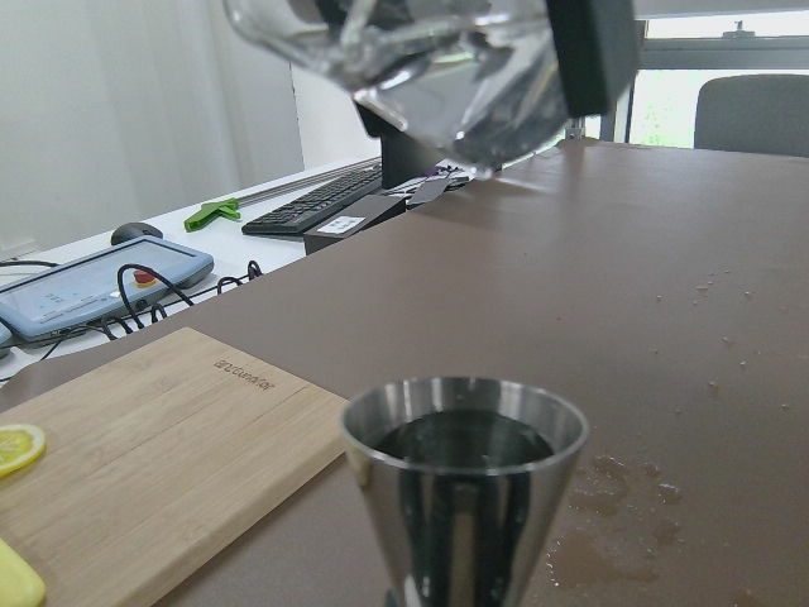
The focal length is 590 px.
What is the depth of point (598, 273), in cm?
65.6
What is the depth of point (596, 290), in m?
0.62
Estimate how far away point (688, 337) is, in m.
0.53
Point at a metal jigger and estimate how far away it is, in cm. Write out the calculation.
Pixel: (462, 530)
Edges: (362, 492), (561, 492)
Apparent span = 561 − 362 = 199 px
True span ≈ 3.7 cm
Depth = focal length × true span ÷ apparent span = 590 × 3.7 ÷ 199 = 11.0 cm
